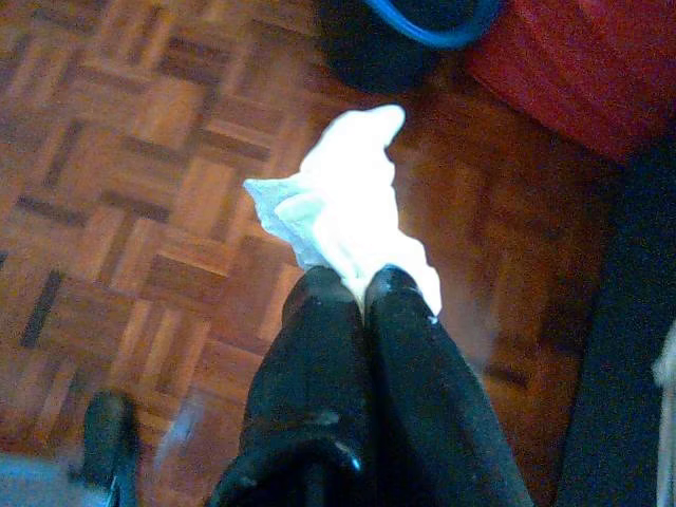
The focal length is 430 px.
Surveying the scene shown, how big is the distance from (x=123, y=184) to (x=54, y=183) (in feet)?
0.36

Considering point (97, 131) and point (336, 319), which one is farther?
point (97, 131)

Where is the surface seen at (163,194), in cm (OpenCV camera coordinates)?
(-28.1, -8.6, 68.4)

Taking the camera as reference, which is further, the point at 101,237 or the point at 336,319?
the point at 101,237

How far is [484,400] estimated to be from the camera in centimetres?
6.1

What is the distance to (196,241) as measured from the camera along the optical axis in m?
0.67

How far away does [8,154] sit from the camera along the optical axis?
687mm

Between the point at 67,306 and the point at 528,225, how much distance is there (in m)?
0.79

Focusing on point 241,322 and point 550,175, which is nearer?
point 241,322

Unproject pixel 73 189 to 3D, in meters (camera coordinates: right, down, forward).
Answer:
(-0.423, -0.094, 0.680)

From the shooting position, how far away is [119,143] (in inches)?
27.28

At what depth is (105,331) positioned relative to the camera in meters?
0.66

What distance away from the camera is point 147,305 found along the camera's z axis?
65.9 cm

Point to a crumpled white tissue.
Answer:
(343,217)

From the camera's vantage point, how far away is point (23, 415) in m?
0.63

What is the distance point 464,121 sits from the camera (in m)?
0.81

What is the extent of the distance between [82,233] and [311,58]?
1.571 ft

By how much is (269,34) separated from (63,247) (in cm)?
49.3
